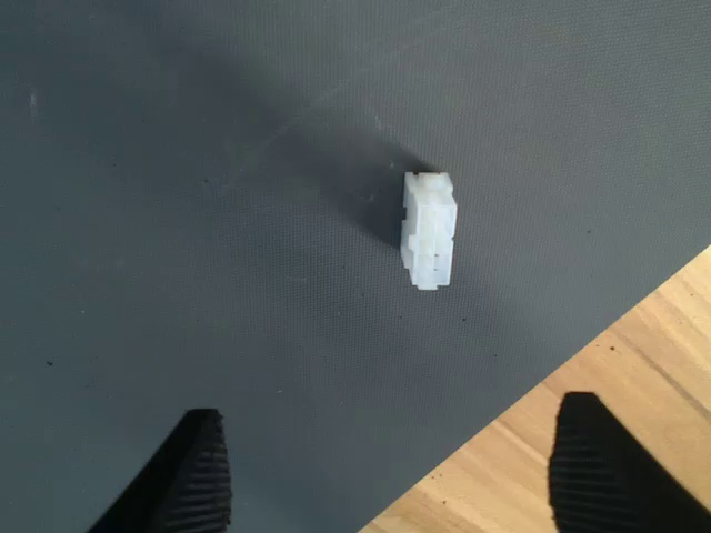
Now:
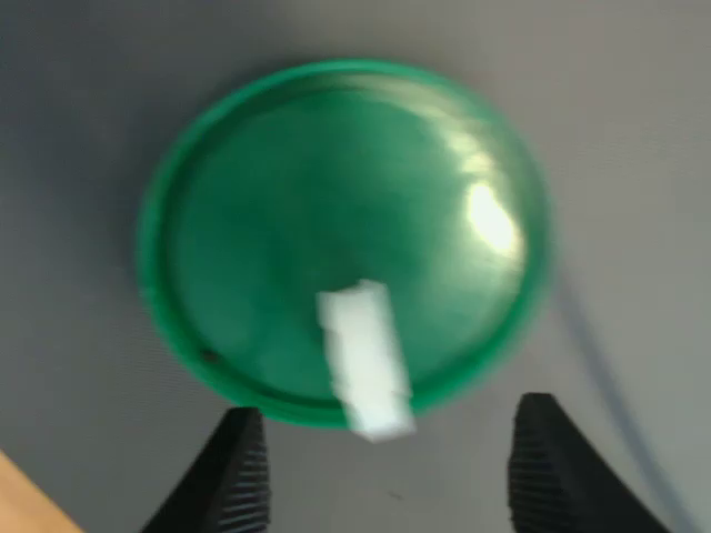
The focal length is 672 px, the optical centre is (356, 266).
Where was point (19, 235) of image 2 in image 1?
out of view
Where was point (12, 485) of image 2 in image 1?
out of view
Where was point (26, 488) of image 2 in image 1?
out of view
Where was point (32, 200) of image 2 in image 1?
out of view
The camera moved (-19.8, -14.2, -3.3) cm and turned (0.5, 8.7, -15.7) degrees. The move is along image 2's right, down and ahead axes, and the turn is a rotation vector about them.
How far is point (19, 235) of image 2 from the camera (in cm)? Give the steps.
Same point in image 1: out of view, so can't triangulate
Depth ≈ 14.9 cm
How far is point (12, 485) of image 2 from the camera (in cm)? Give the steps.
Same point in image 1: out of view, so can't triangulate
Depth ≈ 18.1 cm
